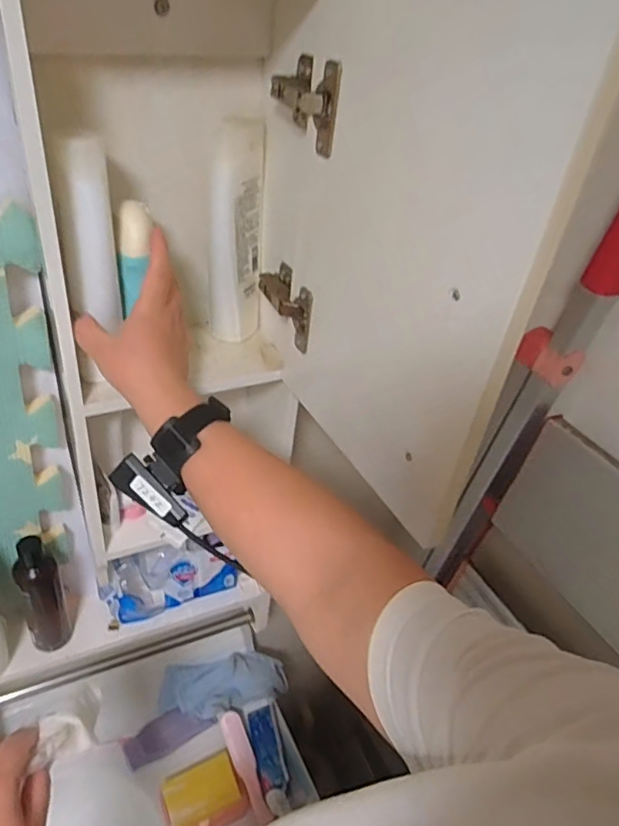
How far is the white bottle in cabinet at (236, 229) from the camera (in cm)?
56.8
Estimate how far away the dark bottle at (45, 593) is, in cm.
71.0
